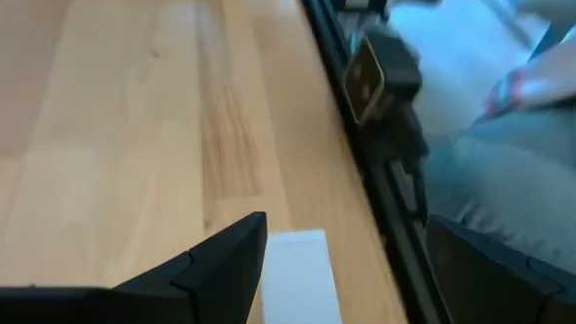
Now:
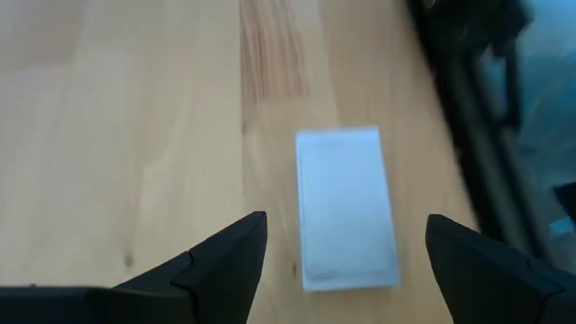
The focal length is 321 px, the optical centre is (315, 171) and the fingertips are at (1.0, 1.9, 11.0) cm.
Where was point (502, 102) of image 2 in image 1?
[413, 200]
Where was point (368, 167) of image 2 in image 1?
[318, 267]
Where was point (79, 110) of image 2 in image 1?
[34, 206]
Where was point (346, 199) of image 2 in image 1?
[302, 297]
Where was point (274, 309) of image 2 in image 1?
out of view
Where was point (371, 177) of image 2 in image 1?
[322, 275]
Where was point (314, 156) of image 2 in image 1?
[274, 258]
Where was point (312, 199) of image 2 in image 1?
[274, 297]
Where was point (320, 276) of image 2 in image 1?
out of view
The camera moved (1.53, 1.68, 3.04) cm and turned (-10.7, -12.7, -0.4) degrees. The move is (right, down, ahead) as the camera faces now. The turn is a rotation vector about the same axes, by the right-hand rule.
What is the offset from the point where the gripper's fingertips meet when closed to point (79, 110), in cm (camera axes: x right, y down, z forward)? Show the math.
Match in image 1: (34, 206)
Lens distortion: small
Without the rotation = (34, 206) rotated by (10.7, 12.7, 0.4) degrees = (141, 143)
Shift in x = 141 − 79 = 62 px
Pixels from centre = 141 − 315 = -174 px
Depth = (focal length × move right − pixels from centre × move ahead) / shift = (321 × 1.53 − (-174) × 3.04) / 62 = (491.13 − (-528.96)) / 62 = 1020.09 / 62 = 16.5 cm
Right of the camera ≈ -12.3 cm
Down from the camera ≈ -3.2 cm
From the fingertips = (right, down, depth) − fingertips = (-12.3, -3.2, 16.5) − (1.0, 1.9, 11.0) = (-13.3, -5.1, 5.5) cm
Would closing now pinch that exact spot? no
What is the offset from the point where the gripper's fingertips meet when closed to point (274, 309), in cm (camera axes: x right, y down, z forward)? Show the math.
Match in image 1: out of view, so can't triangulate
Depth by eye ≈ 12.3 cm
Right of the camera = (x − centre x) × depth / focal length = (274 − 315) × 12.3 / 321 = -1.6 cm
Down from the camera = (y − centre y) × depth / focal length = (309 − 171) × 12.3 / 321 = 5.3 cm
From the fingertips = (right, down, depth) − fingertips = (-1.6, 5.3, 12.3) − (1.0, 1.9, 11.0) = (-2.6, 3.4, 1.3) cm
Would closing now pinch that exact spot? no
